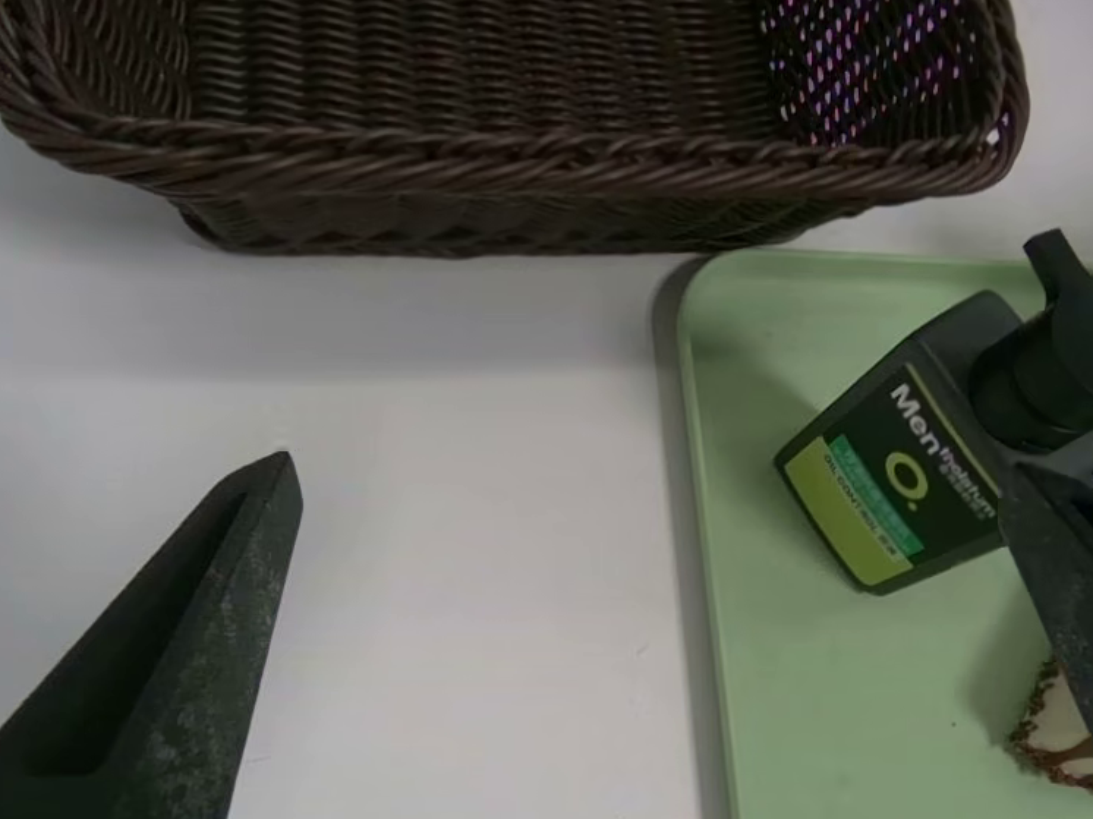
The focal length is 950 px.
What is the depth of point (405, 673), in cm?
30.1
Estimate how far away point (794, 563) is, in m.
0.337
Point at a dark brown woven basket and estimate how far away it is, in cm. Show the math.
Position in the image: (457, 144)
Edges: (2, 120), (1027, 120)
Size in the image = 1027 - 2 = 1025 px
Real size ≈ 28.6 cm
Depth = focal length × real size / size in the image = 950 × 28.6 / 1025 = 26.5 cm
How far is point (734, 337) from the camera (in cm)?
36.0
